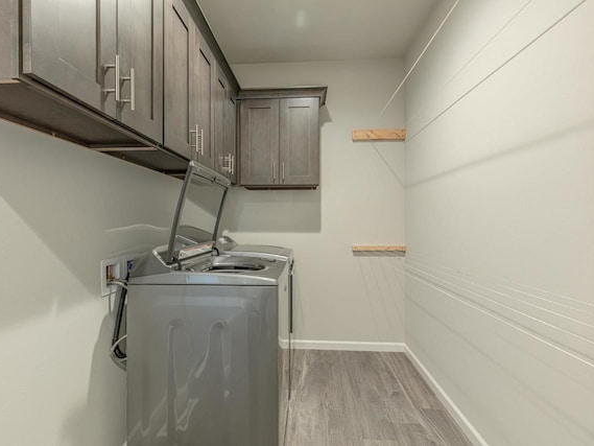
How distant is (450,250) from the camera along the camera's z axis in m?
2.11

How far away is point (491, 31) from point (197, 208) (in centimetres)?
218

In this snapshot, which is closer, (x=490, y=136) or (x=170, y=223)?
(x=490, y=136)

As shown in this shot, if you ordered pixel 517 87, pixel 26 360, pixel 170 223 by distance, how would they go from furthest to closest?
pixel 170 223 → pixel 517 87 → pixel 26 360

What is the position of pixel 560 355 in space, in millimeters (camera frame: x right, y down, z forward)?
(978, 494, 1207)

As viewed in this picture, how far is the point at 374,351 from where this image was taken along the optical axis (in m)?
3.12

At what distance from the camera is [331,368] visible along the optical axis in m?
2.74

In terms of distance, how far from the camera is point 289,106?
289cm

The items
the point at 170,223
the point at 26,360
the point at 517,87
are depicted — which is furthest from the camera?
the point at 170,223

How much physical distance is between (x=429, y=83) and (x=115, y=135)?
7.51 ft

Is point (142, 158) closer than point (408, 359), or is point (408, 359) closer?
point (142, 158)

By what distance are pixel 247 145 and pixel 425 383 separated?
2.48m

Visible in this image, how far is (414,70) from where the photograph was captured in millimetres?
2829

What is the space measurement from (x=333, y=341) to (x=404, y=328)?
27.7 inches

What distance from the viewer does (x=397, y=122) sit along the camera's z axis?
3146 millimetres

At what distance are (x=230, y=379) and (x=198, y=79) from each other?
5.16 ft

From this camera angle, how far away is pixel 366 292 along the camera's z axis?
10.4ft

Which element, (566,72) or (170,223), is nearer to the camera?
(566,72)

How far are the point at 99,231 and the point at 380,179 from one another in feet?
8.23

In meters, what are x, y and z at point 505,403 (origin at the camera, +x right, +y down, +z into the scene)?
(0.99, 0.86, 1.52)

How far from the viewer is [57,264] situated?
3.77 feet

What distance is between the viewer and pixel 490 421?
5.46 ft

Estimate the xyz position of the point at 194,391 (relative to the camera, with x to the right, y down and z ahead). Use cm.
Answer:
(-45, 74, 136)
